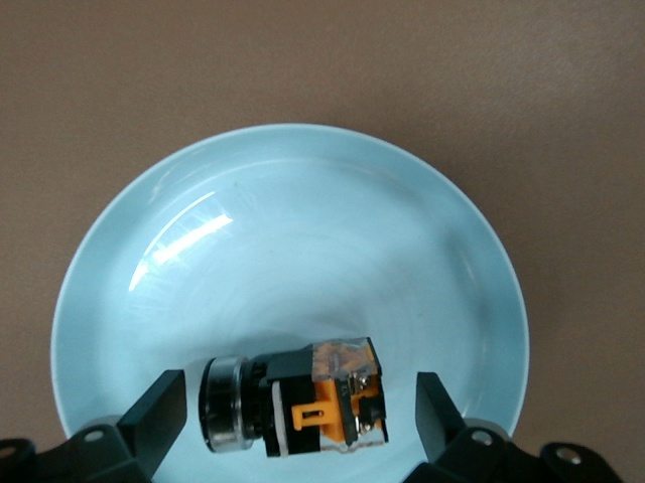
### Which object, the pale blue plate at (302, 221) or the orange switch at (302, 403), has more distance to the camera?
The pale blue plate is the more distant one.

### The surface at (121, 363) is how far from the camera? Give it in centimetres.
It's roughly 15.9 centimetres from the lens.

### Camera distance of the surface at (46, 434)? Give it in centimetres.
Depth: 17.0 centimetres.

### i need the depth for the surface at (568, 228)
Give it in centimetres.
The depth is 17.1 centimetres.

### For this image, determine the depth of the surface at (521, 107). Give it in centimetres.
Somewhere near 16.4 centimetres.

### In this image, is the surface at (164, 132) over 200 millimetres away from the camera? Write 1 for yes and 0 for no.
0

